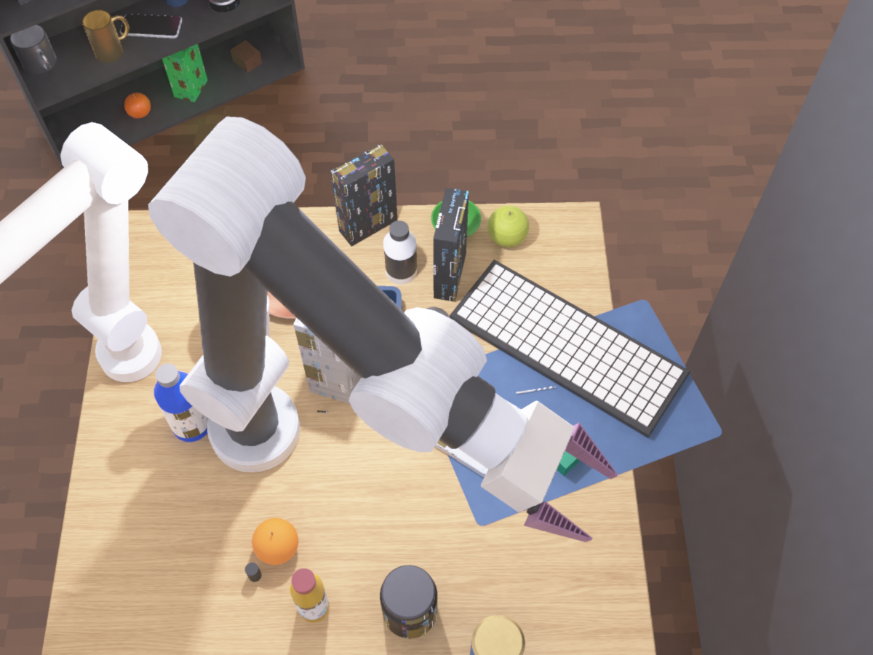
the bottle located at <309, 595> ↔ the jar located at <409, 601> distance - 0.13 meters
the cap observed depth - 1.41 meters
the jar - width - 0.07 meters
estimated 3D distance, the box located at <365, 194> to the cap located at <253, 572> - 0.60 meters
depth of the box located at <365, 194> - 1.62 meters
